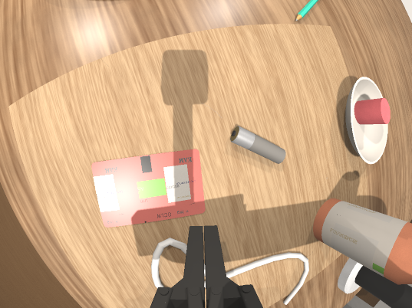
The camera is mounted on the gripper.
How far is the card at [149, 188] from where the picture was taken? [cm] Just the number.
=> 15.1
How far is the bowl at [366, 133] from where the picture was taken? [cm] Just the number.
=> 21.8
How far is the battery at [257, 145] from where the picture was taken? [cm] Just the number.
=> 15.9
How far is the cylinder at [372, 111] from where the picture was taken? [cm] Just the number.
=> 18.0
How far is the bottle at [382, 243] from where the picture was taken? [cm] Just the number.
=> 11.4
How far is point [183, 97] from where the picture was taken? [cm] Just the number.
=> 15.5
